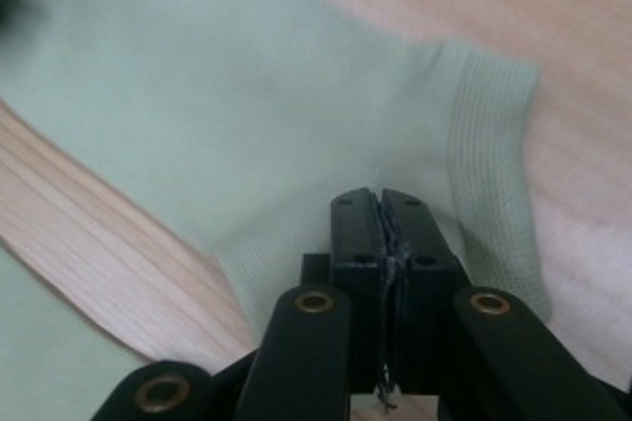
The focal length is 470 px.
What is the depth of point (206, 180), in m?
0.11
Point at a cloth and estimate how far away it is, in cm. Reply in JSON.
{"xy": [240, 103], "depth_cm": 11.0}
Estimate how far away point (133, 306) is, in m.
0.12
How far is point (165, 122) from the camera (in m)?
0.13
